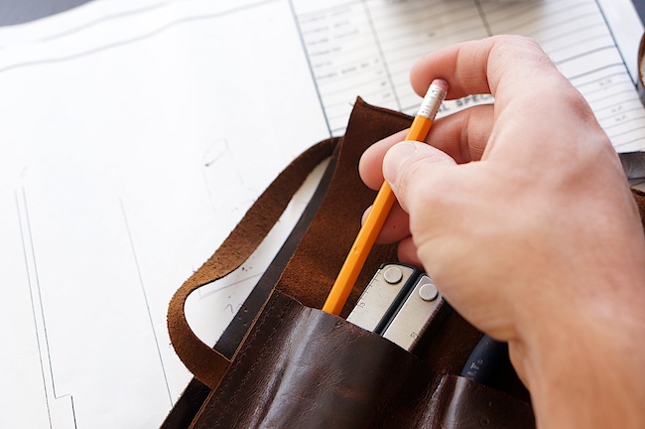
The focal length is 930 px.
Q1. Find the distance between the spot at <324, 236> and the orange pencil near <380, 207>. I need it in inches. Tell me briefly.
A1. Roughly 1.6 inches in a straight line.

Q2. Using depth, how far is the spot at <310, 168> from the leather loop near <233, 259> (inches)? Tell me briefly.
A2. Looks like 2.6 inches.

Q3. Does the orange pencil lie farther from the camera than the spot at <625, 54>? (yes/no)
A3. No

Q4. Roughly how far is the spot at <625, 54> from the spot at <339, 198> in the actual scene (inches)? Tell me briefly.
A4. 7.3 inches

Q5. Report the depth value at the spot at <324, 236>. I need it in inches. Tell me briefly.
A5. It's roughly 17.4 inches from the lens.

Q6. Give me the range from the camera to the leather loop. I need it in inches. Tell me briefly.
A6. Estimated at 17.8 inches.

